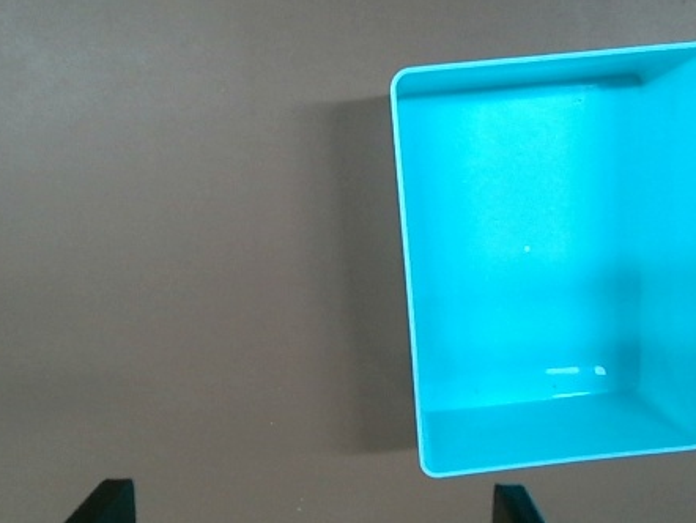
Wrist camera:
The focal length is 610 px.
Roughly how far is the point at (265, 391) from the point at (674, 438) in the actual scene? 0.365 m
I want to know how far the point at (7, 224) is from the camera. 0.548 m
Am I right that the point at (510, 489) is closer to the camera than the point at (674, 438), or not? Yes
